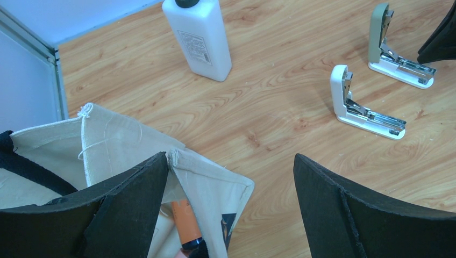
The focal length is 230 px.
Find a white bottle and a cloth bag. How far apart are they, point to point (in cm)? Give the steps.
White bottle: pixel (193, 15), depth ≈ 31.3 cm
Cloth bag: pixel (89, 147), depth ≈ 14.4 cm
Gap in the image plane ≈ 17.1 cm
Depth gap = 31.3 - 14.4 = 16.9 cm
Total distance = √(gap in the image plane² + depth gap²) = √(17.1² + 16.9²) = 24.0 cm
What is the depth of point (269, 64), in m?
0.458
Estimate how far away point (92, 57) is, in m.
0.525
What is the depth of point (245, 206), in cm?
37.0
